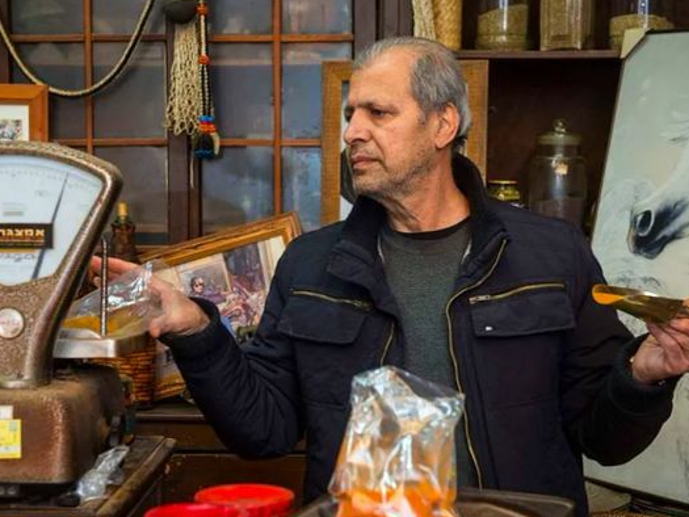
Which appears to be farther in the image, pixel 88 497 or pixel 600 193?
pixel 600 193

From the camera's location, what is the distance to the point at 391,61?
6.53 feet

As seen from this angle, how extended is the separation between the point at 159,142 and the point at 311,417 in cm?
141

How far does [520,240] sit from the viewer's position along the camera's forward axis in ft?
6.46

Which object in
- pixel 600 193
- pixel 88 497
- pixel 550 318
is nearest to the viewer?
pixel 88 497

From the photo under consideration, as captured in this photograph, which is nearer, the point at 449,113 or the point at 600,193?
the point at 449,113

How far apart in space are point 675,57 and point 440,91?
1.06 m

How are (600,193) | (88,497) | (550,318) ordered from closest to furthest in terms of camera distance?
(88,497) → (550,318) → (600,193)

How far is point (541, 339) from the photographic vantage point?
1.89 metres

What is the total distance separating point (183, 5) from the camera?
9.56ft

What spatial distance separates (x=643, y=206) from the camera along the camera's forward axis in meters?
2.80

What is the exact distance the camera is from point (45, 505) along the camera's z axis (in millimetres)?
1365

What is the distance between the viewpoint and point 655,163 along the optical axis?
9.16ft

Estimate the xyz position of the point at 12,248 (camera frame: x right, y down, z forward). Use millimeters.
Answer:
(-450, -13, 1442)

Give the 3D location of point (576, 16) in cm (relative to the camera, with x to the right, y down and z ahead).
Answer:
(63, -66, 293)

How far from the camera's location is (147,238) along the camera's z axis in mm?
3125

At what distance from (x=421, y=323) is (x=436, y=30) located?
127 centimetres

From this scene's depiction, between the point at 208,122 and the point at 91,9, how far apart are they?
51cm

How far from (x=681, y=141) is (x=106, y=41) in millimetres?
1616

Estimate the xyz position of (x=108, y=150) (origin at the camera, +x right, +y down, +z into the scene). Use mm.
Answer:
(-694, -318, 3131)

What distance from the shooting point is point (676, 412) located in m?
2.69

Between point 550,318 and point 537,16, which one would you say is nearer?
point 550,318

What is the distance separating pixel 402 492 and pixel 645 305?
0.55 meters
